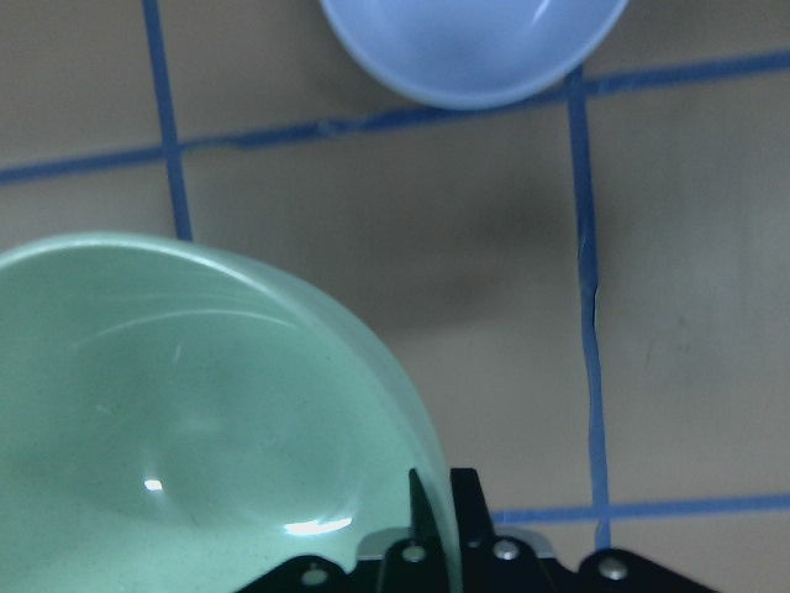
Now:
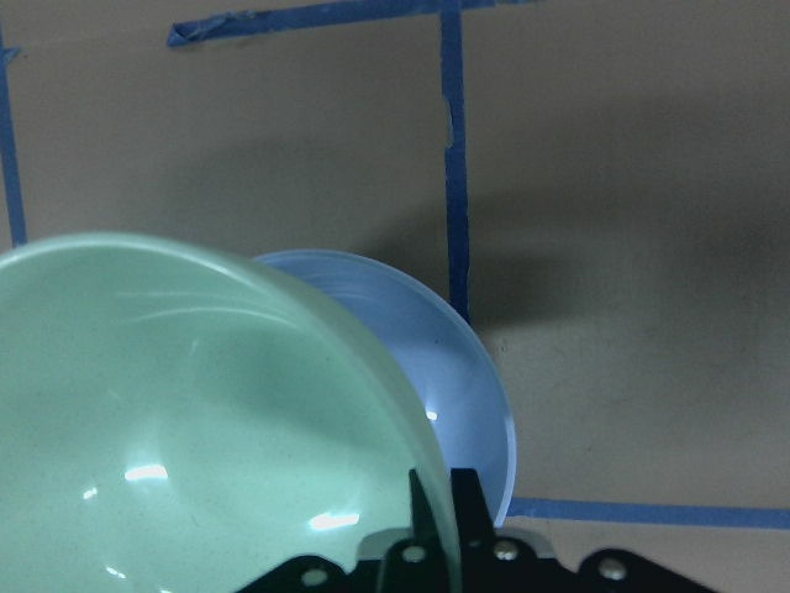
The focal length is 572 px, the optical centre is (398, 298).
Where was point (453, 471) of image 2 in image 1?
on the gripper
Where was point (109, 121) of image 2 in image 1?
out of view
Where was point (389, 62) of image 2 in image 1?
out of view
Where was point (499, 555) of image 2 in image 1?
on the gripper
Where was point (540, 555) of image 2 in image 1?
on the gripper
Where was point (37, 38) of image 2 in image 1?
out of view
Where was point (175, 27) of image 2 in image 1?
out of view
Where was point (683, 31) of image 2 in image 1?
out of view
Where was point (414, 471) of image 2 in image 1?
on the gripper
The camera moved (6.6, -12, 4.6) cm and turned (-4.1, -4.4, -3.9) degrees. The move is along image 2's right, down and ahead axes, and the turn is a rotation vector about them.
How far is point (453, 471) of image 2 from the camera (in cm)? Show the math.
Same point in image 1: it moves with the camera, so can't triangulate
Depth ≈ 15.7 cm
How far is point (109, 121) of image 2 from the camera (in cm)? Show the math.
Same point in image 1: out of view, so can't triangulate
Depth ≈ 28.1 cm
